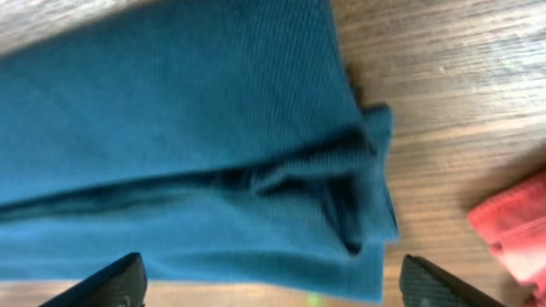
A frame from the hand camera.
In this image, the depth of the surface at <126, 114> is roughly 10.8 cm.
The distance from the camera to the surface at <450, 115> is 10.7 cm.
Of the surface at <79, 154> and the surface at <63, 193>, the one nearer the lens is the surface at <79, 154>.
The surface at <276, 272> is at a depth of 16.8 cm.
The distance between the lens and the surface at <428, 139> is 11.6 cm.
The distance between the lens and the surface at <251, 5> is 7.6 cm.
